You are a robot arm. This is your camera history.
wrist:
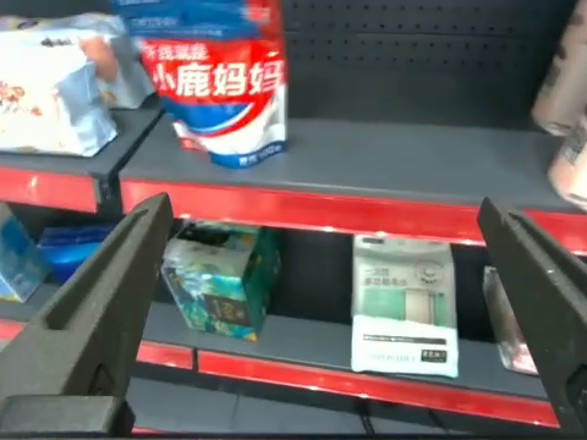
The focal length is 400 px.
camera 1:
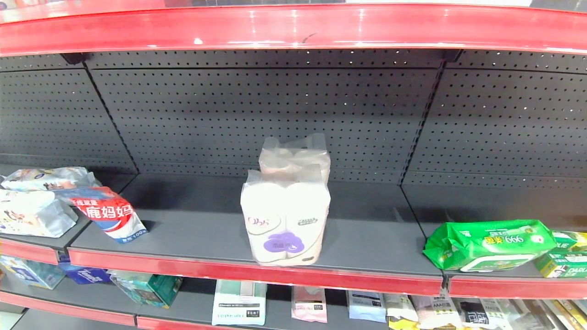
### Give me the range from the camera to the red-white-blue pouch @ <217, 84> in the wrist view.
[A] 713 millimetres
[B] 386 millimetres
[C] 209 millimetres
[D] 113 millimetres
B

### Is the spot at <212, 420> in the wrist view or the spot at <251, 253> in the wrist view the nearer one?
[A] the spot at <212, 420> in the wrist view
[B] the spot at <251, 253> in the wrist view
B

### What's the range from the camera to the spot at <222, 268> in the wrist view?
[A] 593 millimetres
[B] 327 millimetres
A

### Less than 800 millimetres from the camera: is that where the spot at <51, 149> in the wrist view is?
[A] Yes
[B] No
A

